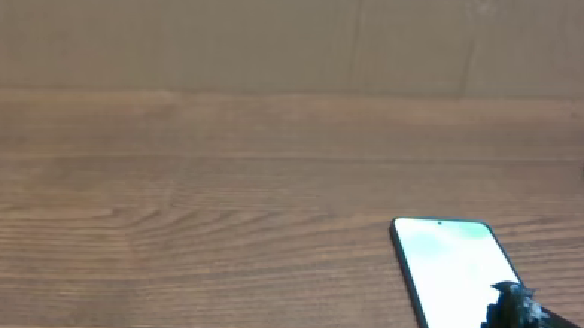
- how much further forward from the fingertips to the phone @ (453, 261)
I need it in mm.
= 202
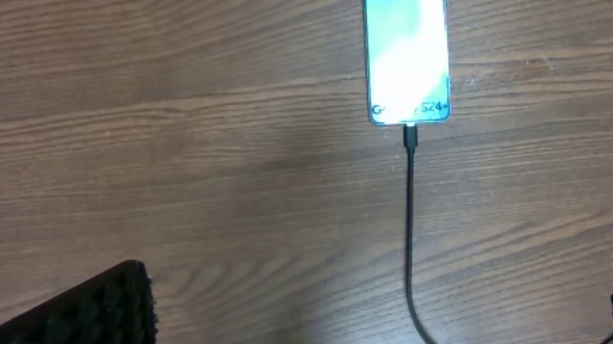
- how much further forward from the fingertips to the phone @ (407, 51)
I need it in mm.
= 341
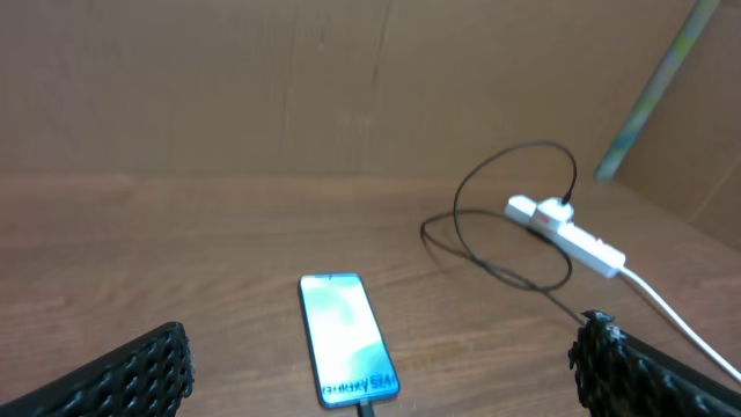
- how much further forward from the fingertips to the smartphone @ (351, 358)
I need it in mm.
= 191
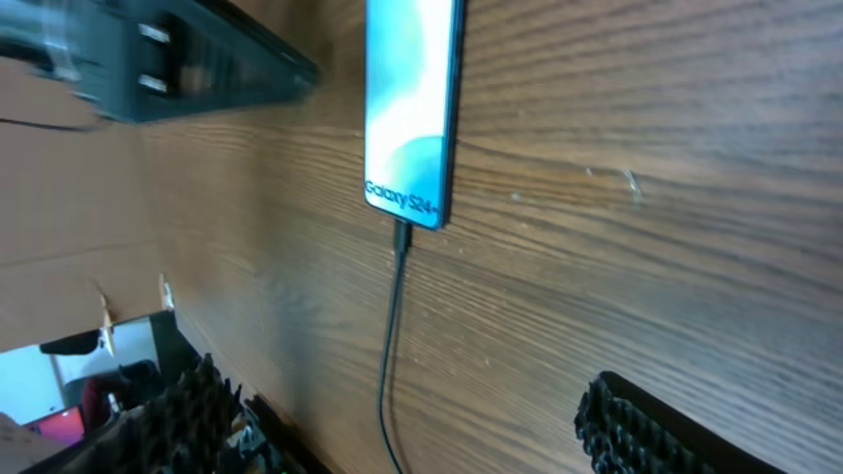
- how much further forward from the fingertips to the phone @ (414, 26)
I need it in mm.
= 192
